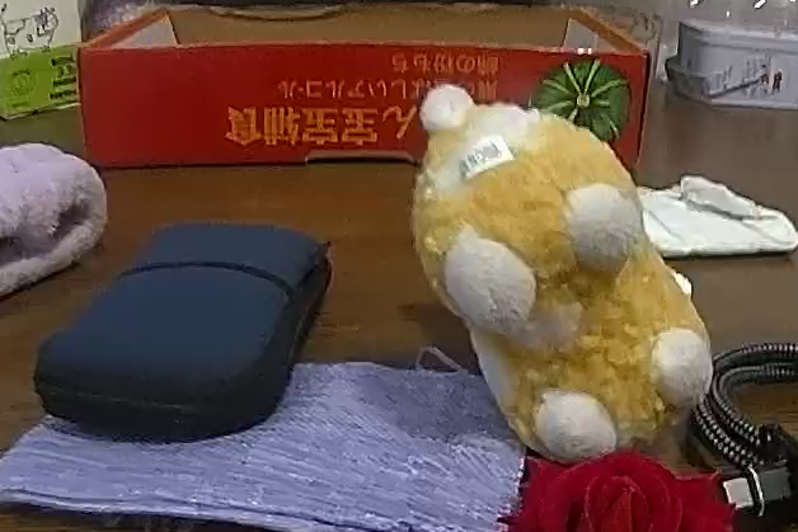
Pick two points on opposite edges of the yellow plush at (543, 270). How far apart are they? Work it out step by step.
Physical span: about 4.9 cm
Edges: (455, 314), (643, 221)
Apparent span = sqrt((643 - 455)^2 + (314 - 221)^2) = 210 px
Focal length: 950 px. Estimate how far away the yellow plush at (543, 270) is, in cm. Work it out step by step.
Depth = focal length * physical span / apparent span = 950 * 4.9 / 210 = 22.2 cm
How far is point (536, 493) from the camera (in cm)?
20.1
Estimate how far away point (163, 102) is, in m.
0.50
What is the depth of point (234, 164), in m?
0.52
